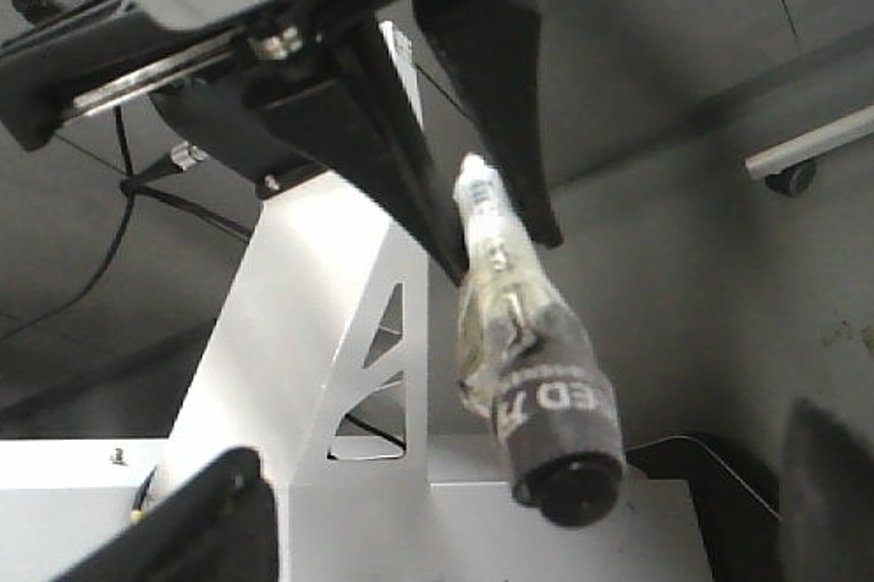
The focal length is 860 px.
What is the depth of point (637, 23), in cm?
104.7
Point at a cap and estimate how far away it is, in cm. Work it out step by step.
Location: (570, 489)
Edges: (538, 509), (621, 467)
Apparent size = √((621 − 538)² + (509 − 467)²) = 93 px
True size ≈ 1.4 cm
Depth = focal length × true size / apparent size = 860 × 1.4 / 93 = 12.9 cm
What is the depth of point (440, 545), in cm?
60.7
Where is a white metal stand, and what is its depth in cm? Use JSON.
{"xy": [366, 375], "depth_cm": 52.3}
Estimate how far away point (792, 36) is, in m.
1.101
